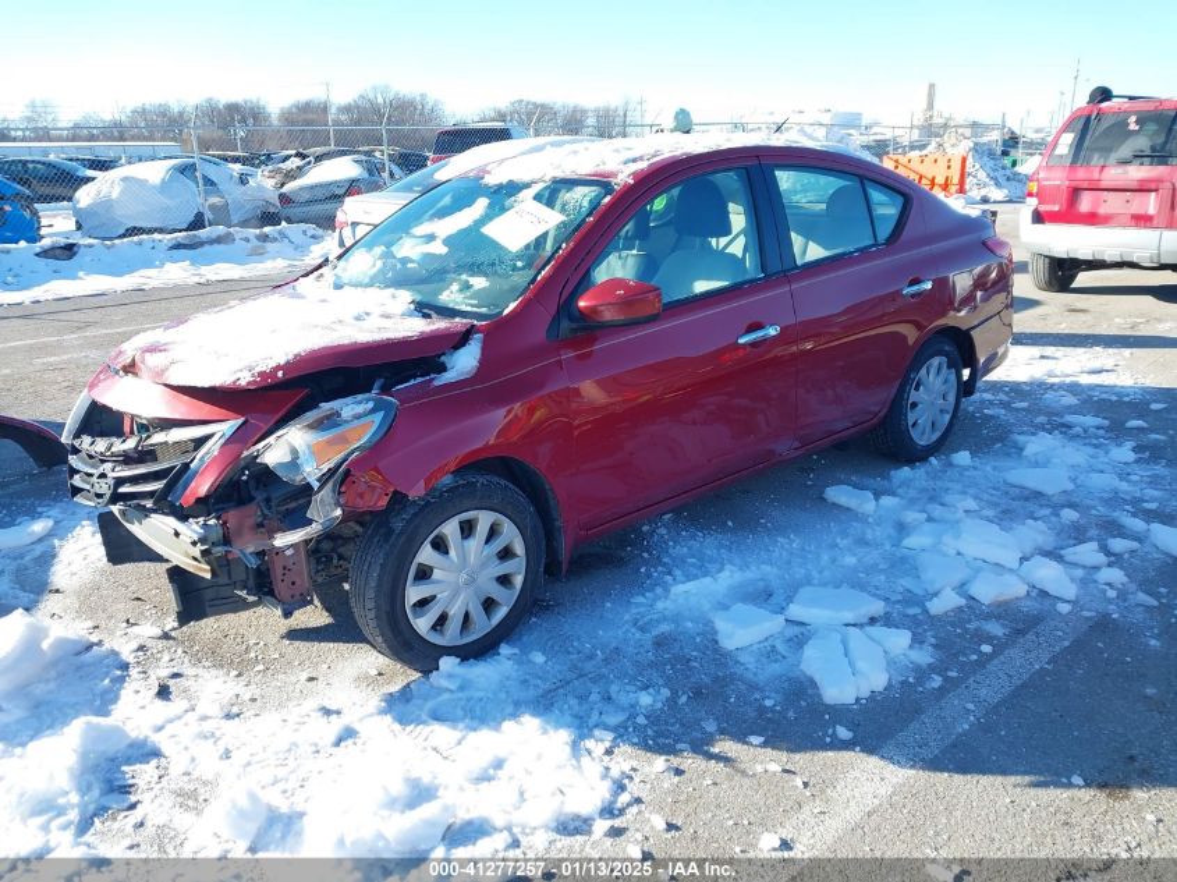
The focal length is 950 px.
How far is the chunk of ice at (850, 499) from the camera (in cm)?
464.5
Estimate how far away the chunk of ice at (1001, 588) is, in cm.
379.3
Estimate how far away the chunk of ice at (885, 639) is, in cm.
345.9
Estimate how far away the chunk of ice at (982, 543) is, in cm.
409.8
